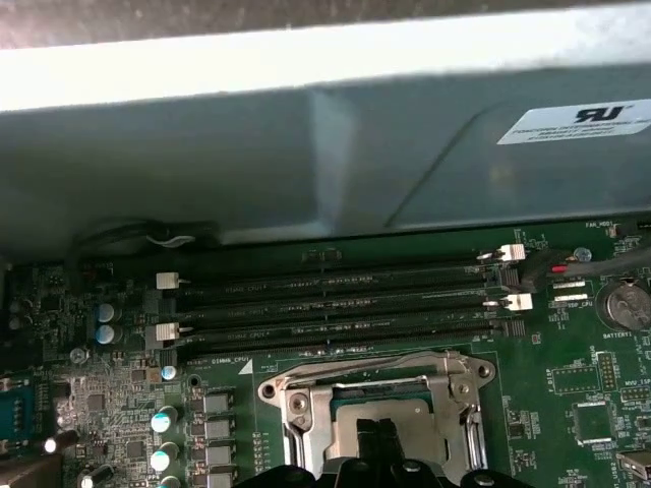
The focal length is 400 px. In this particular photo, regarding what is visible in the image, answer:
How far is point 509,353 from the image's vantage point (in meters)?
0.176

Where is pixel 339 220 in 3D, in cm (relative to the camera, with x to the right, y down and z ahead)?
(0.5, -1.1, 14.9)

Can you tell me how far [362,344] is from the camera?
0.175m

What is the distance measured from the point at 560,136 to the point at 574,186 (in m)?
0.055

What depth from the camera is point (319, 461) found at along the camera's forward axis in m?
0.164

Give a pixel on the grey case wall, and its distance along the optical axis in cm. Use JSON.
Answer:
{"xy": [306, 151], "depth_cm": 8.6}

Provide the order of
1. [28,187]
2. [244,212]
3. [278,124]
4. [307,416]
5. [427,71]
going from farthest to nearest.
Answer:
1. [307,416]
2. [244,212]
3. [28,187]
4. [278,124]
5. [427,71]

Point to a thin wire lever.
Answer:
(382, 362)

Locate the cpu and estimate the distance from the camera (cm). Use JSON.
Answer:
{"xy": [397, 412], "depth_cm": 16.4}

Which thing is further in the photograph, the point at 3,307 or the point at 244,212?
the point at 3,307

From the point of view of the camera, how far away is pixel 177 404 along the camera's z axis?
6.77 inches

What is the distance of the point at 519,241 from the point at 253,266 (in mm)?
121

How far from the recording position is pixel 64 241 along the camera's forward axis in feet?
0.488

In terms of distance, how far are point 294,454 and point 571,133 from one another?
0.152m

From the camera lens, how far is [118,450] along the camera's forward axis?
0.555 feet

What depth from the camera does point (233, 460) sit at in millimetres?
167

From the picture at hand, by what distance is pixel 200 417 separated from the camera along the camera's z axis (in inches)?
6.71

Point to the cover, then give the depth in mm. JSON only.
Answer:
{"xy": [306, 418], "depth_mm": 166}

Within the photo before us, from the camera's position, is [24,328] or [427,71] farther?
[24,328]

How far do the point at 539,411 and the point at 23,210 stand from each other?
20.4cm

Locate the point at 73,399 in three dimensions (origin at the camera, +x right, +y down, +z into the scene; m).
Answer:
(-0.109, 0.065, 0.172)
